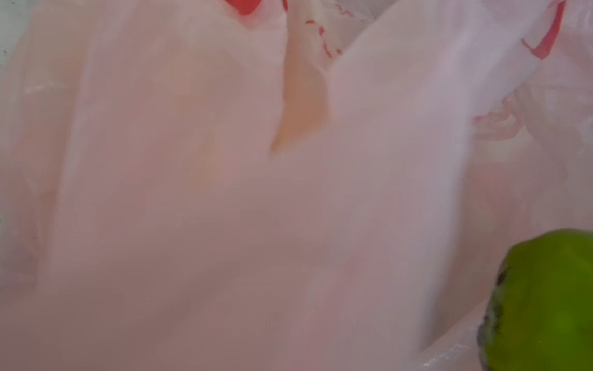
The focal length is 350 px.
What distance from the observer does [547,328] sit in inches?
4.83

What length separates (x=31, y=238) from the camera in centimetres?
12.4

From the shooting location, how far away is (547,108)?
0.711 ft

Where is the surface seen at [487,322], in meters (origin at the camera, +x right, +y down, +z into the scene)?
(0.064, 0.043, 0.138)

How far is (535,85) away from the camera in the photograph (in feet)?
0.70

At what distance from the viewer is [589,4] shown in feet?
0.64

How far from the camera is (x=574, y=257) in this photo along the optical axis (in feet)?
0.42

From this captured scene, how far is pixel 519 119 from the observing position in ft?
0.76

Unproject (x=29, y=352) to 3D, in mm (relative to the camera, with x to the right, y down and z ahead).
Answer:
(-96, 55, 118)

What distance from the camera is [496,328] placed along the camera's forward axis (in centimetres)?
13.3

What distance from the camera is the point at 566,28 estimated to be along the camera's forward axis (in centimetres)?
19.9

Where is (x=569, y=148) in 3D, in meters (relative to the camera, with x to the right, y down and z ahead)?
(0.147, -0.021, 0.216)
